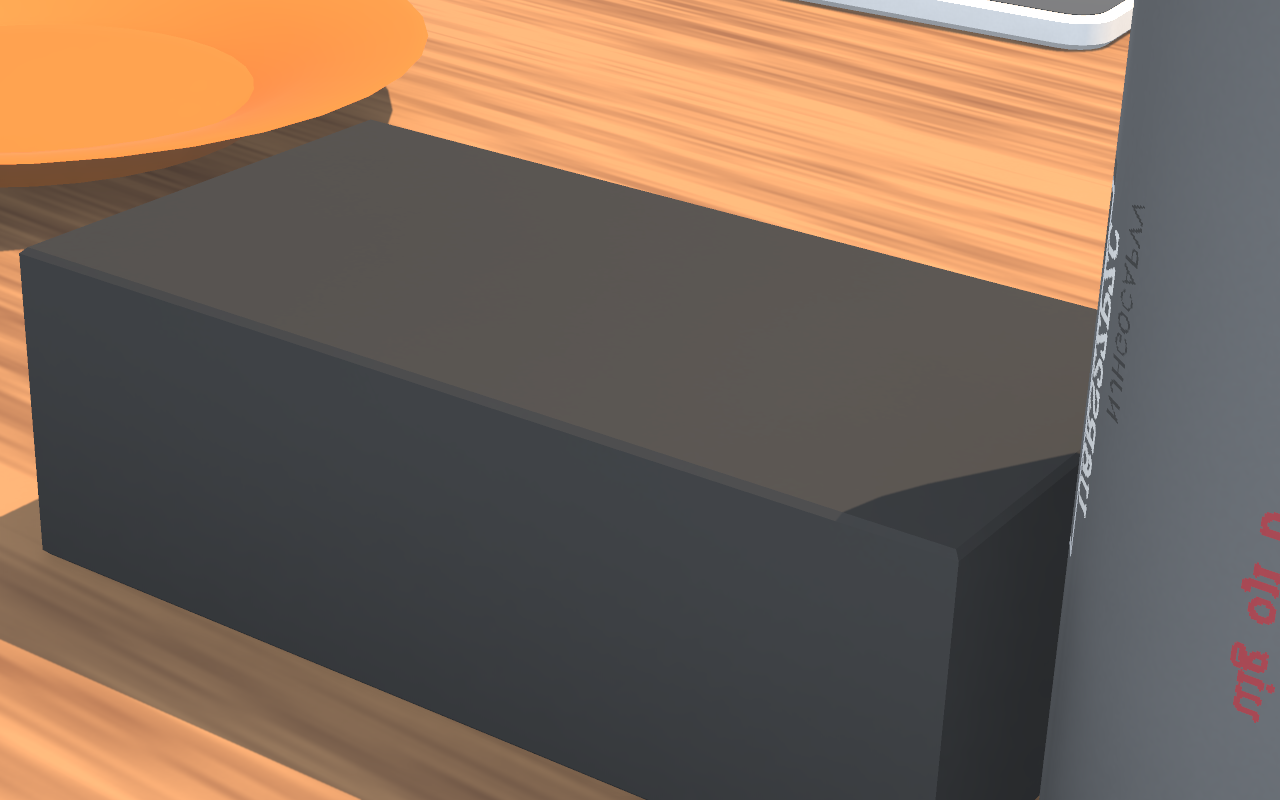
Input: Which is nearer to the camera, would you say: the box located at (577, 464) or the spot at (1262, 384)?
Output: spot at (1262, 384)
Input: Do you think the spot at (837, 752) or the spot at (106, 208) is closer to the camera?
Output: spot at (837, 752)
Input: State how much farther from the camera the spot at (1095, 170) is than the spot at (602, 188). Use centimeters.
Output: 15
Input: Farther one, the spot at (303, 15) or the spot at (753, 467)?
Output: spot at (303, 15)
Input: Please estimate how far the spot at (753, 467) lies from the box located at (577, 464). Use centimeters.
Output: 2
